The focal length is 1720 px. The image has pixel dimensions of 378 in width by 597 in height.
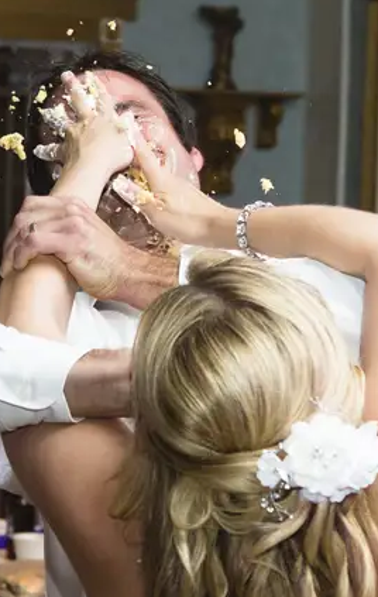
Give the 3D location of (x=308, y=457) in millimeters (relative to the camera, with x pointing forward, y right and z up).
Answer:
(1183, 82, -110)

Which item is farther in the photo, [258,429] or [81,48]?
[81,48]

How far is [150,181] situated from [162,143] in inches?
3.5

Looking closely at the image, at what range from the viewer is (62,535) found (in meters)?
1.37

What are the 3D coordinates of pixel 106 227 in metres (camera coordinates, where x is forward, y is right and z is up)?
(1.54, -0.07, 0.06)

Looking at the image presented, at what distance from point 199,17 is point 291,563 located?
5903 millimetres

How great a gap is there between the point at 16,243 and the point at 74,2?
548cm

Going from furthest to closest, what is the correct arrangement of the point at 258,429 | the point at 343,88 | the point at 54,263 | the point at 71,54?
the point at 343,88 → the point at 71,54 → the point at 54,263 → the point at 258,429

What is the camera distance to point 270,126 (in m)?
6.96

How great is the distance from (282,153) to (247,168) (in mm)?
161

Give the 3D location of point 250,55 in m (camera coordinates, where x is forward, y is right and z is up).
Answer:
(7.06, 0.25, 0.98)

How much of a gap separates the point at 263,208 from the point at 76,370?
308 millimetres

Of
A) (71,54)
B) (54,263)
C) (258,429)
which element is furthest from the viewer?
(71,54)

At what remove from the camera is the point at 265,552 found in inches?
48.3

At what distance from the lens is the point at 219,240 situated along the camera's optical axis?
5.20 feet

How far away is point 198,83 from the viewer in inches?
280

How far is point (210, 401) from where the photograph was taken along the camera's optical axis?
121 cm

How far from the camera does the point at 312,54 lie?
7.02m

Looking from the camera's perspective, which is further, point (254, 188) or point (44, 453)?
point (254, 188)

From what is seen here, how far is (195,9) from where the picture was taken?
22.9ft

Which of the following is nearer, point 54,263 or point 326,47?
point 54,263

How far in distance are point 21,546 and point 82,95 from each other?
2.12 metres

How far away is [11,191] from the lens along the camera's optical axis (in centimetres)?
713
